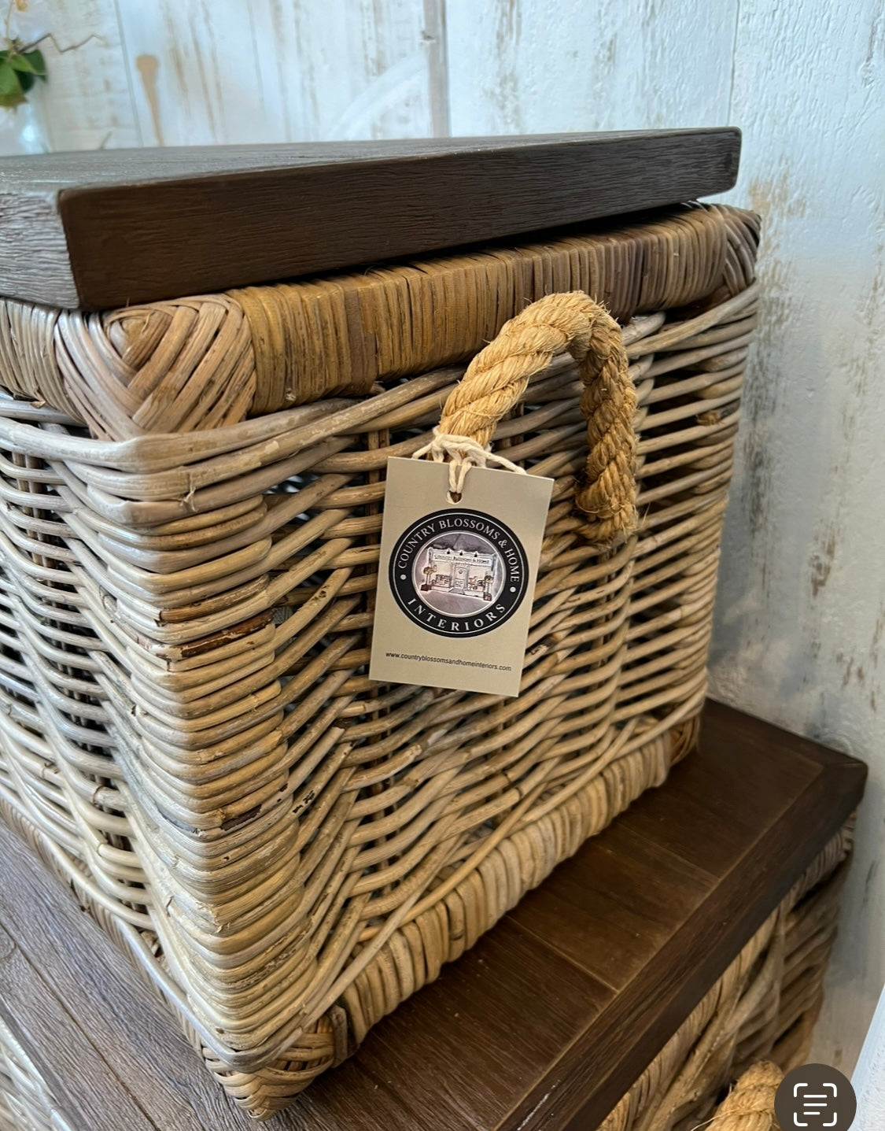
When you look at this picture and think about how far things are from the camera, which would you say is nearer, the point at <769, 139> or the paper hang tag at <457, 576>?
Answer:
paper hang tag at <457, 576>
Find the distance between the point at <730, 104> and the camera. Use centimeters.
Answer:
63.4
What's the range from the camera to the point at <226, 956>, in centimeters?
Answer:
44.7
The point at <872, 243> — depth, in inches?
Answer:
23.4
